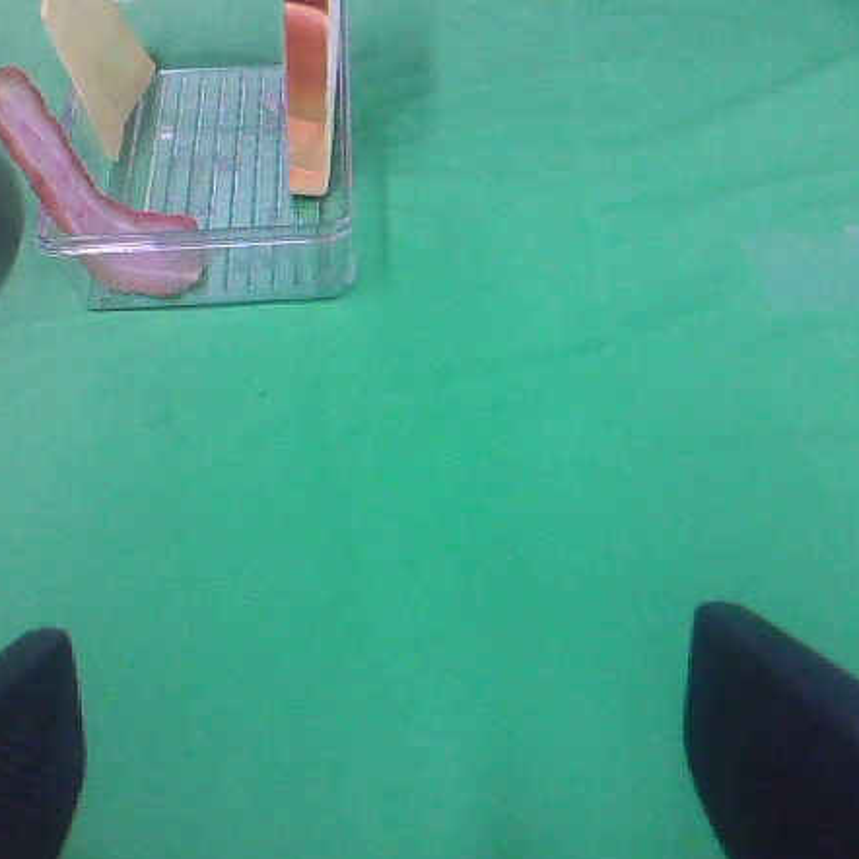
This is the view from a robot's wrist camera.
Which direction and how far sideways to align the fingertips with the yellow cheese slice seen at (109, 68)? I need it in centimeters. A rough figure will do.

12 cm left

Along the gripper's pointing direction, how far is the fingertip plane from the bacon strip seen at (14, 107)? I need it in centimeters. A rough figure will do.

30 cm

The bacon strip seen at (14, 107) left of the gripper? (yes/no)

yes

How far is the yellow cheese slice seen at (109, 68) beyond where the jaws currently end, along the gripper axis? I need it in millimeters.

412 mm

